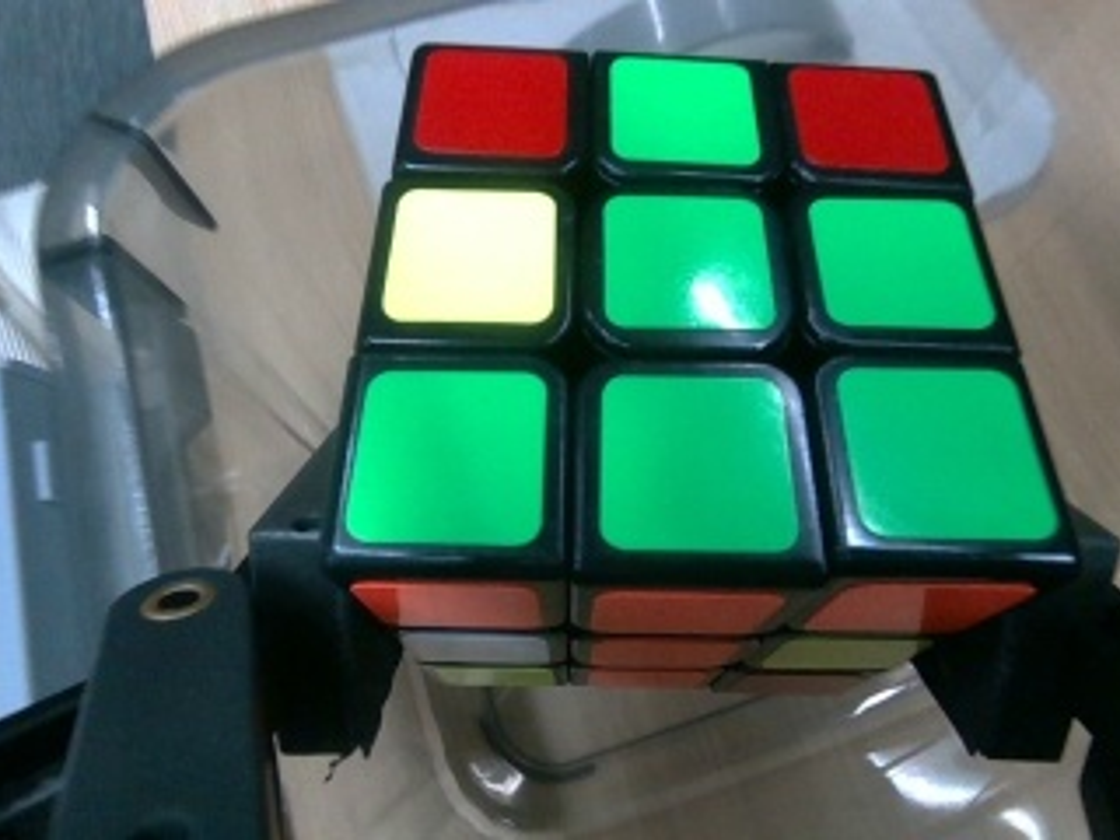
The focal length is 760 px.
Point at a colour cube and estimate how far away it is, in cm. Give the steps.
Pixel: (698, 477)
Edge pixels: (354, 359), (1025, 393)
Span in the image = sqrt((1025 - 354)^2 + (393 - 359)^2) = 672 px
Real span ≈ 5.1 cm
Depth = focal length * real span / span in the image = 760 * 5.1 / 672 = 5.8 cm
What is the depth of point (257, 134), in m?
0.264
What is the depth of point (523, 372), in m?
0.057
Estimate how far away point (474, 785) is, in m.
0.199
